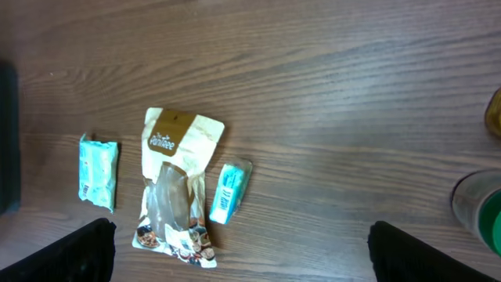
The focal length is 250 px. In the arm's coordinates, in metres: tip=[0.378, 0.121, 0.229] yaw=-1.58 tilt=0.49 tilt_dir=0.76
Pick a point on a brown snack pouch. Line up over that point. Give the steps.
Brown snack pouch: pixel (176, 184)
Where the gripper would land: (315, 153)
Gap right in the image ≈ -0.175 m
Gap up in the image ≈ -0.046 m
Image right, in the arm's axes = (cos(yaw), sin(yaw)) = (cos(-1.58), sin(-1.58)) = (-0.009, -1.000)
Image up, in the arm's axes = (-sin(yaw), cos(yaw)) = (1.000, -0.009)
Move = gap right · image right + gap up · image up = -0.175 · (-0.009, -1.000) + (-0.046) · (1.000, -0.009) = (-0.044, 0.175) m
Target = tip + move = (0.378, 0.121) + (-0.044, 0.175) = (0.334, 0.296) m
Distance to move = √((-0.044)² + 0.175²) = 0.180 m
Already lined up (within 0.02 m)? 0.180 ≥ 0.02, so no
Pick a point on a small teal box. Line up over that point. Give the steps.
Small teal box: pixel (229, 192)
Where the gripper would land: (315, 153)
Gap right in the image ≈ -0.095 m
Gap up in the image ≈ -0.046 m
Image right, in the arm's axes = (cos(yaw), sin(yaw)) = (cos(-1.58), sin(-1.58)) = (-0.009, -1.000)
Image up, in the arm's axes = (-sin(yaw), cos(yaw)) = (1.000, -0.009)
Move = gap right · image right + gap up · image up = -0.095 · (-0.009, -1.000) + (-0.046) · (1.000, -0.009) = (-0.045, 0.095) m
Target = tip + move = (0.378, 0.121) + (-0.045, 0.095) = (0.333, 0.216) m
Distance to move = √((-0.045)² + 0.095²) = 0.105 m
Already lined up (within 0.02 m)? 0.105 ≥ 0.02, so no
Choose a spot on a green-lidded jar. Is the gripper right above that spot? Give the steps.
Green-lidded jar: pixel (481, 211)
Where the gripper would land: (315, 153)
Gap right in the image ≈ 0.140 m
Gap up in the image ≈ -0.031 m
Image right, in the arm's axes = (cos(yaw), sin(yaw)) = (cos(-1.58), sin(-1.58)) = (-0.009, -1.000)
Image up, in the arm's axes = (-sin(yaw), cos(yaw)) = (1.000, -0.009)
Move = gap right · image right + gap up · image up = 0.140 · (-0.009, -1.000) + (-0.031) · (1.000, -0.009) = (-0.032, -0.140) m
Target = tip + move = (0.378, 0.121) + (-0.032, -0.140) = (0.346, -0.019) m
Distance to move = √((-0.032)² + (-0.140)²) = 0.144 m
Lined up (within 0.02 m)? 0.144 ≥ 0.02, so no
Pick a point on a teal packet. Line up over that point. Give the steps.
Teal packet: pixel (99, 171)
Where the gripper would land: (315, 153)
Gap right in the image ≈ -0.355 m
Gap up in the image ≈ -0.047 m
Image right, in the arm's axes = (cos(yaw), sin(yaw)) = (cos(-1.58), sin(-1.58)) = (-0.009, -1.000)
Image up, in the arm's axes = (-sin(yaw), cos(yaw)) = (1.000, -0.009)
Move = gap right · image right + gap up · image up = -0.355 · (-0.009, -1.000) + (-0.047) · (1.000, -0.009) = (-0.044, 0.355) m
Target = tip + move = (0.378, 0.121) + (-0.044, 0.355) = (0.334, 0.476) m
Distance to move = √((-0.044)² + 0.355²) = 0.358 m
Already lined up (within 0.02 m)? 0.358 ≥ 0.02, so no
